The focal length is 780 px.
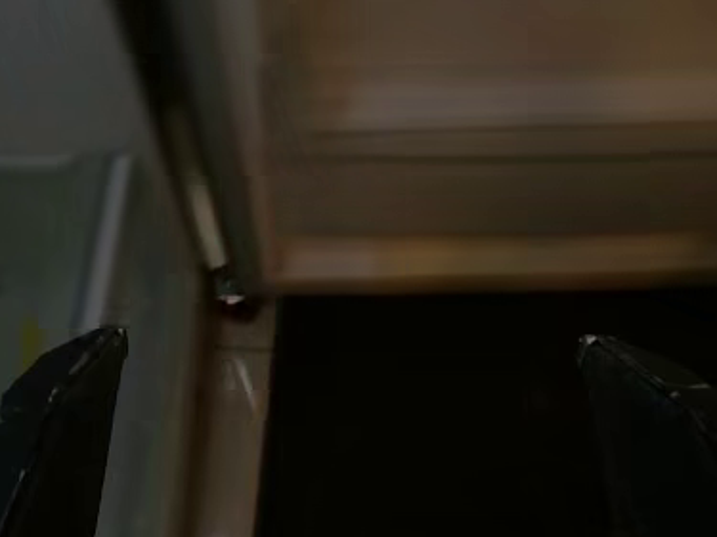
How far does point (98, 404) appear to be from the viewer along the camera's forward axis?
92 millimetres

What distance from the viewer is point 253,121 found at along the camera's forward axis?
0.34 metres

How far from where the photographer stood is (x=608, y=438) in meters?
0.10

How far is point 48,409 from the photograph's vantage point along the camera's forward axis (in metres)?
0.08

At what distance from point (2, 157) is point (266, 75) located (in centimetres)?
12.0

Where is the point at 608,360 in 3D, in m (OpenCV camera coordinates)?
(0.032, 0.012, 0.104)

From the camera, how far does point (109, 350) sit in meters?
0.10

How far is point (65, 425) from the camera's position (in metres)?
0.08

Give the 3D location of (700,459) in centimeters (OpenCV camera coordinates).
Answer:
(3.4, 1.9, 8.2)

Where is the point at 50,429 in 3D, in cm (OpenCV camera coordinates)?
(-3.2, 1.6, 7.8)

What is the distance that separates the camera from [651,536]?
9.1 cm

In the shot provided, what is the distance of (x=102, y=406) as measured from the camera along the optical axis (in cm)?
9.4

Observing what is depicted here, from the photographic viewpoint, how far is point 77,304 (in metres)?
0.31
